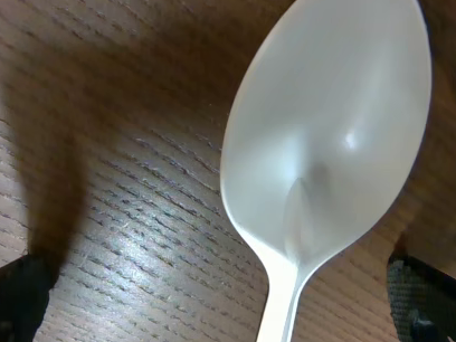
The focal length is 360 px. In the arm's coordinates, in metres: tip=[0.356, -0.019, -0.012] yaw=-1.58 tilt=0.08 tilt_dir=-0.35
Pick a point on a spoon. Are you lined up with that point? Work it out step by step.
Spoon: pixel (329, 116)
Spot straight below the gripper: (209, 272)
Offset right in the image ≈ 0.025 m
Offset up in the image ≈ 0.044 m
Image right, in the arm's axes = (cos(yaw), sin(yaw)) = (cos(-1.58), sin(-1.58)) = (-0.009, -1.000)
Image up, in the arm's axes = (-sin(yaw), cos(yaw)) = (1.000, -0.009)
Move = offset right × image right + offset up × image up = 0.025 × (-0.009, -1.000) + 0.044 × (1.000, -0.009) = (0.044, -0.025) m
Target = tip + move = (0.356, -0.019) + (0.044, -0.025) = (0.400, -0.044) m
Length of the move = √(0.044² + (-0.025)²) = 0.051 m
Lined up (within 0.02 m)? 0.051 ≥ 0.02, so no
